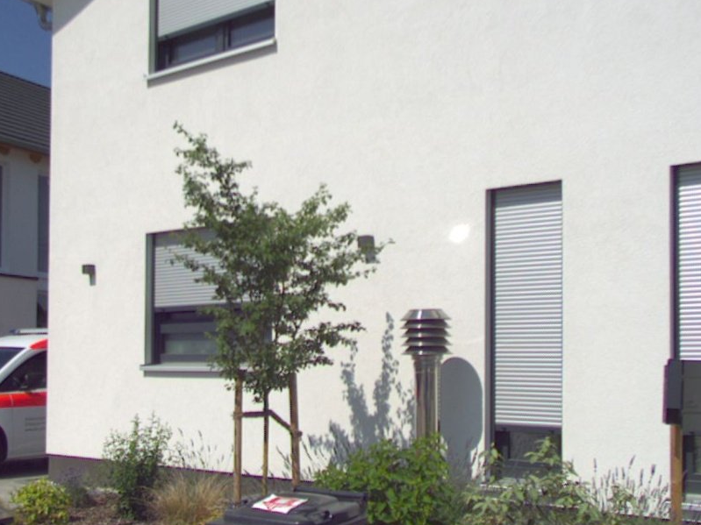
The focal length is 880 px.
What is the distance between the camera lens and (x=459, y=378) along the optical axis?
698 centimetres

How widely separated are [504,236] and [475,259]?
28 cm

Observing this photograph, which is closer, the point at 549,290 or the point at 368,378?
the point at 549,290

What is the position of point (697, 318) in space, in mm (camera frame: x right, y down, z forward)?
(2332, 388, 6236)

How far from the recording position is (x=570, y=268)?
21.7ft

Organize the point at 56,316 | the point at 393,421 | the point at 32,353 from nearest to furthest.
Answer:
the point at 393,421, the point at 56,316, the point at 32,353

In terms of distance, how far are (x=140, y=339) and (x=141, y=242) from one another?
3.29 feet

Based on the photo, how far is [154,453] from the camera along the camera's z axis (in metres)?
7.32

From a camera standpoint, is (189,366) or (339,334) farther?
(189,366)

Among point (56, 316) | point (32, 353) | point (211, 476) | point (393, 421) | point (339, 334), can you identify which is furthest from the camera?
point (32, 353)

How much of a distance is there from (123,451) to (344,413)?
280 centimetres

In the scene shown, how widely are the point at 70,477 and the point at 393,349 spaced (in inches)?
170

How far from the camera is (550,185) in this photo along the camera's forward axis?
696cm

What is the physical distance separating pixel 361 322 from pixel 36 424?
5.83 m

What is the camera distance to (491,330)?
6.92m

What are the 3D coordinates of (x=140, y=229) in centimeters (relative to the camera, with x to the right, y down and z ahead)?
(-220, -34, 907)

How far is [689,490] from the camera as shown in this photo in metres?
6.05

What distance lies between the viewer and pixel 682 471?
6.03 metres

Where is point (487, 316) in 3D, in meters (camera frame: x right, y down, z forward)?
(1.04, 0.42, 6.94)

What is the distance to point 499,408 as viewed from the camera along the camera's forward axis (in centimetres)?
693

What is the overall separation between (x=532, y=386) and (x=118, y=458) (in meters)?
3.48

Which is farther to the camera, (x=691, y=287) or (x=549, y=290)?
(x=549, y=290)

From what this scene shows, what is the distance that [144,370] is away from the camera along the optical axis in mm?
8767
